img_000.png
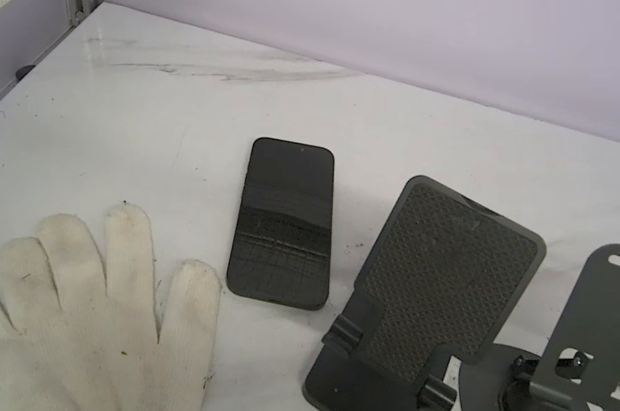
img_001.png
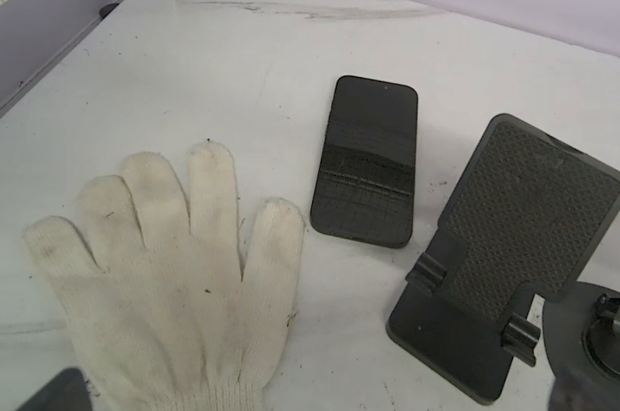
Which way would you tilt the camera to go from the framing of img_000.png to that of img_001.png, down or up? Down.
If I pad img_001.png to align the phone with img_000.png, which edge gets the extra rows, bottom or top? Top.
